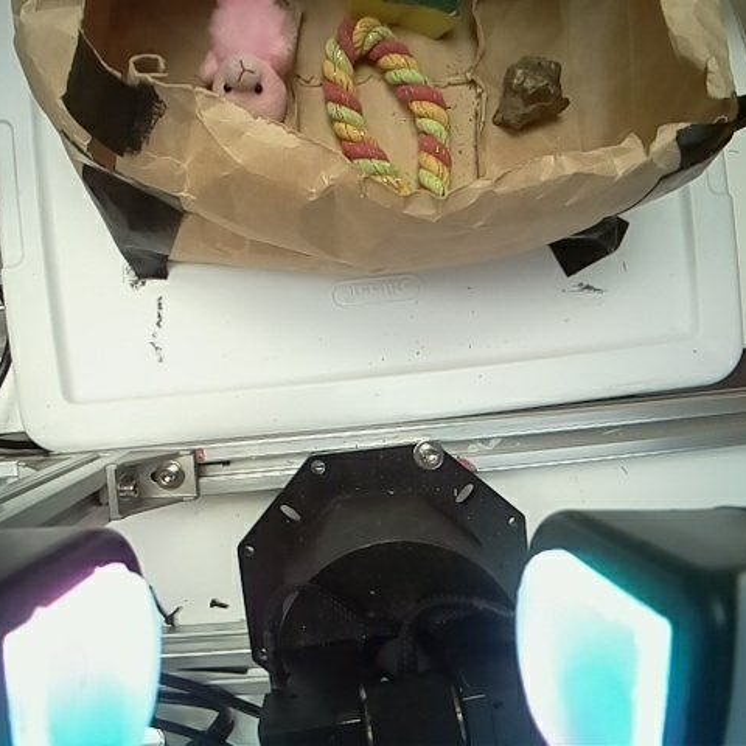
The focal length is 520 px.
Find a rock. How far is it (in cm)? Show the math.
Pixel: (530, 90)
Opposite edges: (503, 88), (566, 103)
Size in the image = √((566 - 503)² + (103 - 88)²) = 65 px
True size ≈ 3.4 cm
Distance = focal length × true size / size in the image = 520 × 3.4 / 65 = 27.2 cm
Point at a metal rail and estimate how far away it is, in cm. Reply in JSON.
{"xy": [623, 426], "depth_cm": 28.8}
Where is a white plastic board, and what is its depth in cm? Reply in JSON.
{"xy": [389, 342], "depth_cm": 28.5}
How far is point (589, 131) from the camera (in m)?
0.277
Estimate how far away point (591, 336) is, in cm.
28.2
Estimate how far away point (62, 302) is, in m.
0.291
